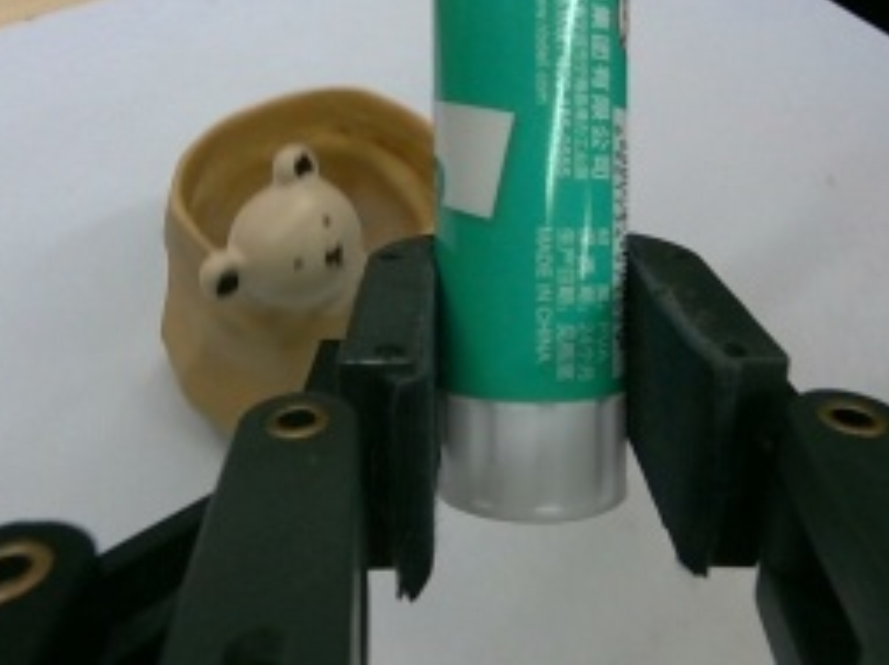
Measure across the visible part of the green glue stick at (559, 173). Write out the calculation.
Actual size ≈ 2.0 cm
Opposite edges: (439, 173), (628, 173)
Size in pixels = 628 − 439 = 189 px
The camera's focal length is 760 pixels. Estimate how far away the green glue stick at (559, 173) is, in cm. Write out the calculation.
Distance = focal length × actual size ÷ size in pixels = 760 × 2.0 ÷ 189 = 8.0 cm
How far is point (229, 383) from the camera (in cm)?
20.2
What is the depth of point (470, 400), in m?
0.082
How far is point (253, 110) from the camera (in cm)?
20.6
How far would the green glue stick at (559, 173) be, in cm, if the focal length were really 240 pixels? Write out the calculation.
Distance = focal length × actual size ÷ size in pixels = 240 × 2.0 ÷ 189 = 2.5 cm
